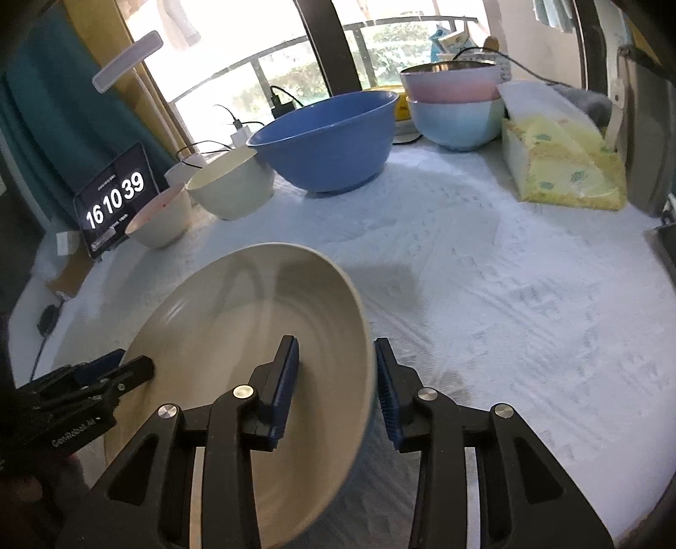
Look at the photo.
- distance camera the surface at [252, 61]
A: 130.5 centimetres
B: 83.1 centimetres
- A
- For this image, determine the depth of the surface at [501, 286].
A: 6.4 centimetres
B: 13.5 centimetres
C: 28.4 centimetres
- B
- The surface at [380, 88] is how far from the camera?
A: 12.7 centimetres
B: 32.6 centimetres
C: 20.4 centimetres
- B
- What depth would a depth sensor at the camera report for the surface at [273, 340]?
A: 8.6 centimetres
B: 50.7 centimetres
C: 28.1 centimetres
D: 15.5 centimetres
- D
